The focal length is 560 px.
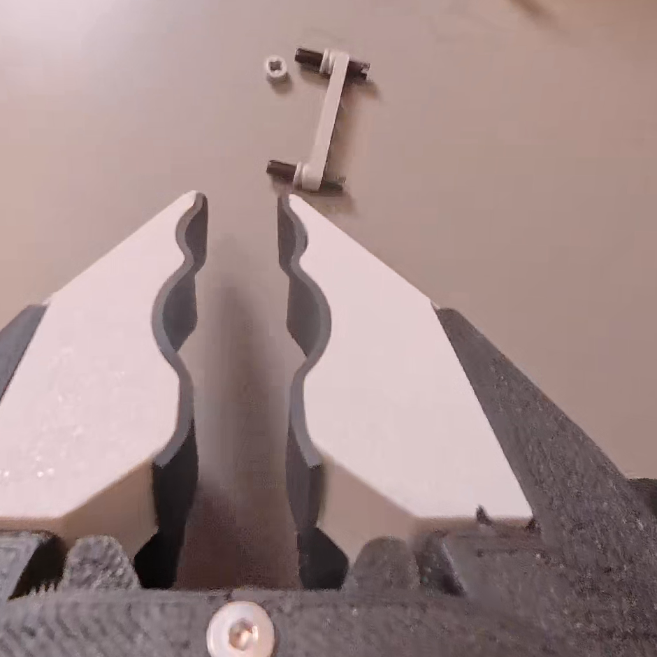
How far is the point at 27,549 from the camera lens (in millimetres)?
60

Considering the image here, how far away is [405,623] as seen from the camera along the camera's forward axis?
5.7cm

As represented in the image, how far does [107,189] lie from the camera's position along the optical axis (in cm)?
15.8

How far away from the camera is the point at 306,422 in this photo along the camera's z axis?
0.256 feet

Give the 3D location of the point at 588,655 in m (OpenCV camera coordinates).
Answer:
(0.023, 0.029, 0.062)

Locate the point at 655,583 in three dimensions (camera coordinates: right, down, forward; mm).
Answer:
(32, 25, 68)

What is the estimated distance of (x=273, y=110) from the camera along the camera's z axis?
171mm

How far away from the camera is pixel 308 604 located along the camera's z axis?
57mm

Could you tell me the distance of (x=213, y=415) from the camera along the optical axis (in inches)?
6.18

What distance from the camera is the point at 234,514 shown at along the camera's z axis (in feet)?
0.510

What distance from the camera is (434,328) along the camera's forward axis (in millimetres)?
96
